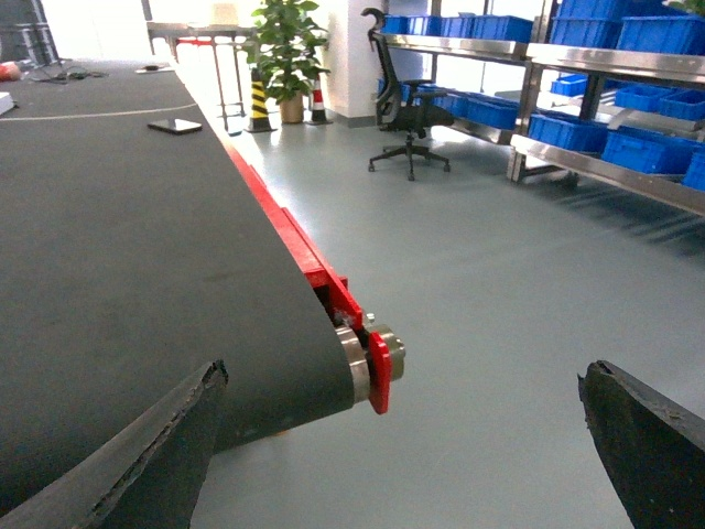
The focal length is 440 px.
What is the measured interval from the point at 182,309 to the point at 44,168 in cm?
69.4

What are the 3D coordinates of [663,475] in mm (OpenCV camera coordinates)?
(53, 35, 76)

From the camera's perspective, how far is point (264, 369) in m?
0.427

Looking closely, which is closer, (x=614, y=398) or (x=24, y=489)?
(x=614, y=398)

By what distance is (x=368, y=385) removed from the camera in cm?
46.9

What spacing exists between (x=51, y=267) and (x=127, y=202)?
23.2 centimetres

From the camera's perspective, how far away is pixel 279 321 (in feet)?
1.583

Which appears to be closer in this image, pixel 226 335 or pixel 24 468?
pixel 24 468

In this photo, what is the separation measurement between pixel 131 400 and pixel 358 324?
0.239m

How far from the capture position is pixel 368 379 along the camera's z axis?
468 millimetres

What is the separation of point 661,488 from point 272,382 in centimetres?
37.7

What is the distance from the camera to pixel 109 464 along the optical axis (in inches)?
2.67

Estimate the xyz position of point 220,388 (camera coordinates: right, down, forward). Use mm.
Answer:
(-31, 26, 99)

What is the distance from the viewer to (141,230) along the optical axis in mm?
677

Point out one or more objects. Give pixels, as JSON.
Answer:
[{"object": "office chair", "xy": [402, 110]}, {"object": "potted plant", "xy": [289, 56]}, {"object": "steel rack", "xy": [595, 66]}]

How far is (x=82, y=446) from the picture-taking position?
36.1cm

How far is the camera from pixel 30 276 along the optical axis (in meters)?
0.555
